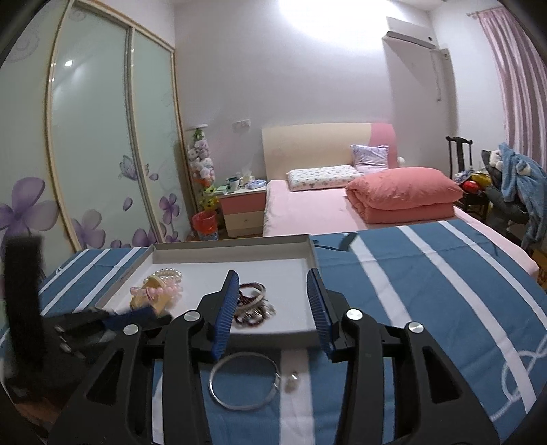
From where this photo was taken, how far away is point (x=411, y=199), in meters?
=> 0.977 m.
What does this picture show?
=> A black gripper reaches over a striped cloth holding a shallow white box with a few small items in it and a ring-shaped object beside it, in a bedroom with a pink bed and a flower-patterned wardrobe.
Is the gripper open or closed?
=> The gripper is open.
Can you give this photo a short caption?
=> Robot gripper at work in a bedroom
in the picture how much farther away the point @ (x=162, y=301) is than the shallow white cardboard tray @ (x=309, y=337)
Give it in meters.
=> 0.074 m.
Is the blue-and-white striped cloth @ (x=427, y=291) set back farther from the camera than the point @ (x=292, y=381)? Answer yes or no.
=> Yes.
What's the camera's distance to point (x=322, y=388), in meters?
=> 0.147 m.
